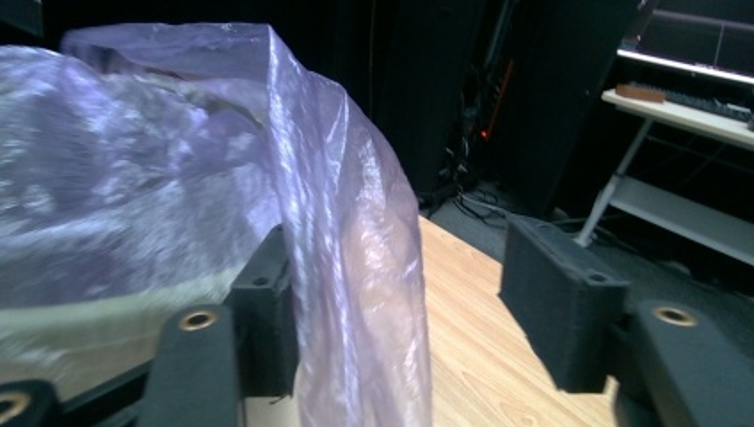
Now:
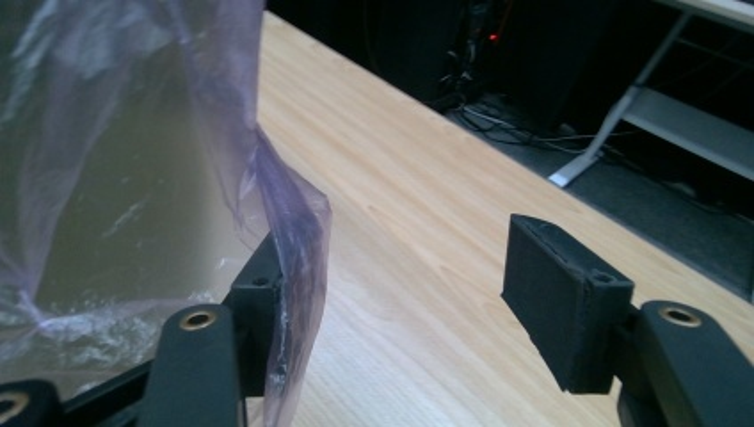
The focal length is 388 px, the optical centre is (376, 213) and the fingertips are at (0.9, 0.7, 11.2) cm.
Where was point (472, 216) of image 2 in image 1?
[483, 324]
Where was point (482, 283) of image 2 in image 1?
[497, 385]
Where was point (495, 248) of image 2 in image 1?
[504, 353]
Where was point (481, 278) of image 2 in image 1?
[495, 381]
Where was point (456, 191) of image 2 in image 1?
[468, 302]
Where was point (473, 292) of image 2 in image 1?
[491, 394]
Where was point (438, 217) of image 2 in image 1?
[456, 327]
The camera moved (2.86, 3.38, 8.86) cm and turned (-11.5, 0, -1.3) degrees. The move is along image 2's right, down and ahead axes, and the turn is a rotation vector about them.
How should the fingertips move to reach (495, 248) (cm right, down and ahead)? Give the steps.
Match in image 1: (504, 353)
Lens distortion: small
Corrected for the turn = (504, 353) rotated by (11.5, 0, 1.3) degrees = (495, 273)
Parallax in y = 273 - 248 = 25 px
Pixels from centre = 273 - 213 = 60 px
Depth = (focal length * move down - pixels from centre * move ahead) / parallax = (388 * 3.38 - 60 * 8.86) / 25 = (1311.44 - 531.6) / 25 = 779.84 / 25 = 31.2 cm
Right of the camera = (x - centre x) * depth / focal length = (495 - 376) * 31.2 / 388 = 9.6 cm
Down from the camera = (y - centre y) * depth / focal length = (248 - 213) * 31.2 / 388 = 2.8 cm
Offset = (right, down, depth) - fingertips = (9.6, 2.8, 31.2) - (0.9, 0.7, 11.2) = (8.7, 2.1, 20.0) cm
Between the fingers? no
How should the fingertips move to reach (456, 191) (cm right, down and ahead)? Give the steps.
Match in image 1: (468, 302)
Lens distortion: small
Corrected for the turn = (468, 302) rotated by (11.5, 0, 1.3) degrees = (465, 225)
Parallax in y = 225 - 191 = 34 px
Pixels from centre = 225 - 213 = 12 px
Depth = (focal length * move down - pixels from centre * move ahead) / parallax = (388 * 3.38 - 12 * 8.86) / 34 = (1311.44 - 106.32) / 34 = 1205.12 / 34 = 35.4 cm
Right of the camera = (x - centre x) * depth / focal length = (456 - 376) * 35.4 / 388 = 7.3 cm
Down from the camera = (y - centre y) * depth / focal length = (191 - 213) * 35.4 / 388 = -2.0 cm
Offset = (right, down, depth) - fingertips = (7.3, -2.0, 35.4) - (0.9, 0.7, 11.2) = (6.4, -2.7, 24.2) cm
Between the fingers? no
